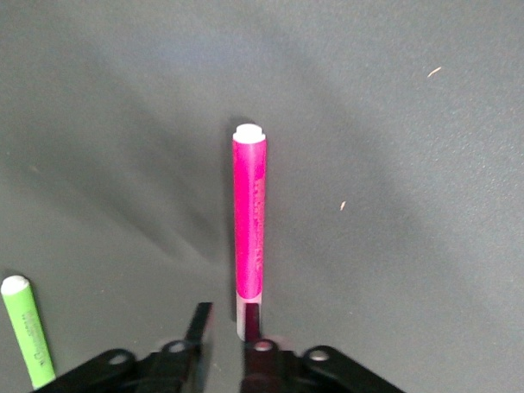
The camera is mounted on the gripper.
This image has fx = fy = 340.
To touch the pink marker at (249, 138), the robot must shift its gripper 1cm right, 10cm up and 0cm back.
